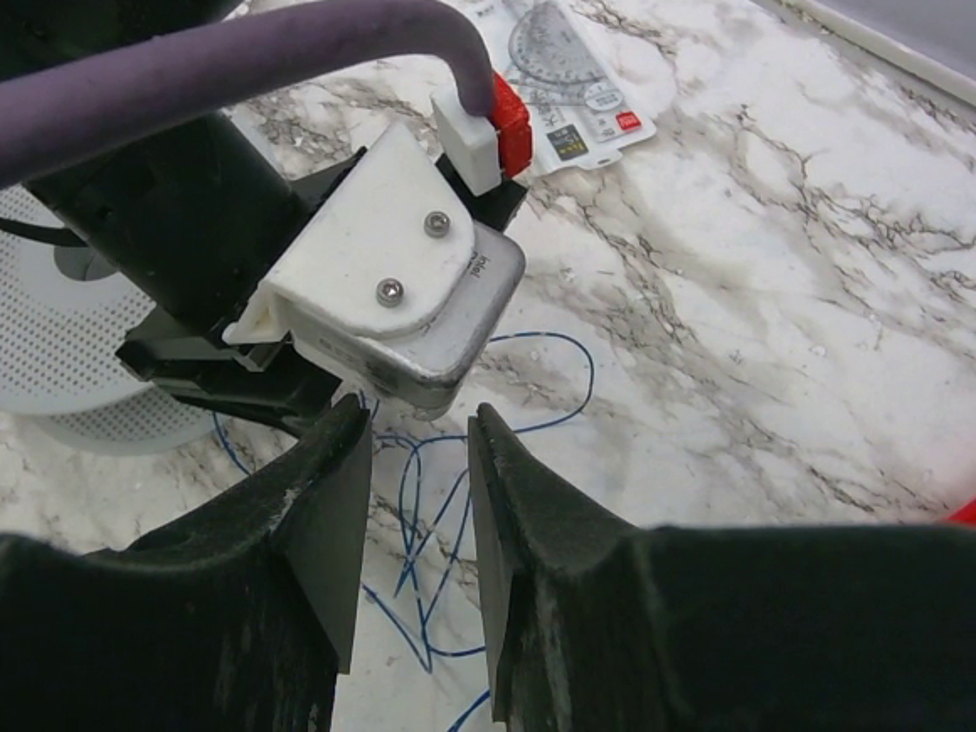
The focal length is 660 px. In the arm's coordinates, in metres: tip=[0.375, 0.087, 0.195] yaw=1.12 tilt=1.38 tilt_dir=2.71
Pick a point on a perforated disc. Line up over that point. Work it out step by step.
Perforated disc: pixel (24, 337)
Going straight down, the gripper lands at: (476, 565)
Offset right in the image ≈ -0.213 m
Offset up in the image ≈ 0.101 m
Image right, in the arm's axes = (cos(yaw), sin(yaw)) = (cos(1.12), sin(1.12)) = (0.436, 0.900)
Image up, in the arm's axes = (-sin(yaw), cos(yaw)) = (-0.900, 0.436)
Move = offset right × image right + offset up × image up = -0.213 × (0.436, 0.900) + 0.101 × (-0.900, 0.436) = (-0.184, -0.148) m
Target = tip + move = (0.375, 0.087) + (-0.184, -0.148) = (0.191, -0.061) m
Length of the move = √((-0.184)² + (-0.148)²) = 0.236 m
Lined up before moving (within 0.02 m)? 0.236 ≥ 0.02, so no
